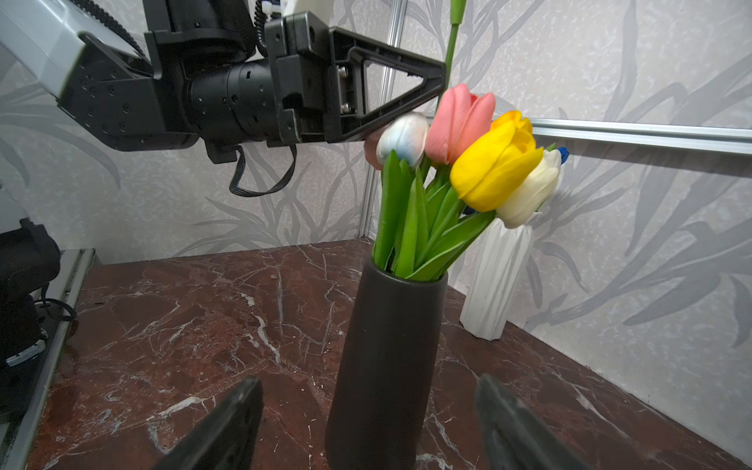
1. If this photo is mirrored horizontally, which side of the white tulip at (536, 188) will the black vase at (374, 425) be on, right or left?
right
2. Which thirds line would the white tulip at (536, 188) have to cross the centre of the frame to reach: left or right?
left
